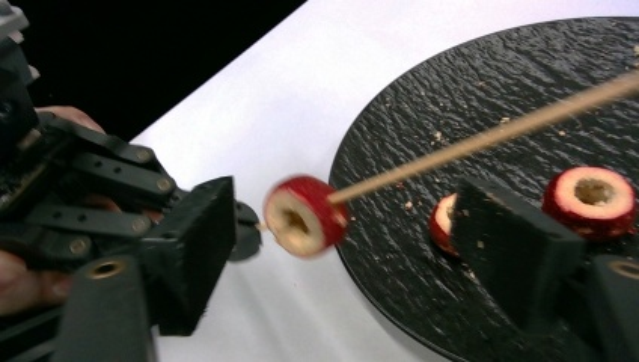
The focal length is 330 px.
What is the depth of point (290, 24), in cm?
46.6
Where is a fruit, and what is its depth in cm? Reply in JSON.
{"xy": [306, 222], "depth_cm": 11.2}
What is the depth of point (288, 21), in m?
0.474
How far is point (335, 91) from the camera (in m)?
0.309
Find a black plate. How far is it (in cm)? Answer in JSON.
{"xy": [516, 70], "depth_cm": 20.2}
